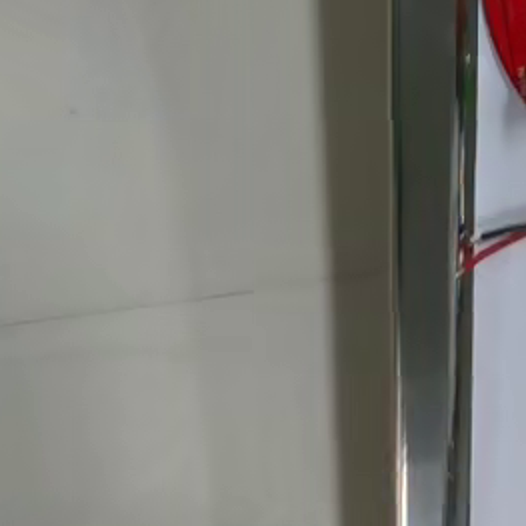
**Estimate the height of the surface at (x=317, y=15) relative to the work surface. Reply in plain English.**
The surface at (x=317, y=15) is 0 mm above the work surface.

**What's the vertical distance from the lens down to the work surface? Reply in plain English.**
The lens's height over the work surface is 175 mm.

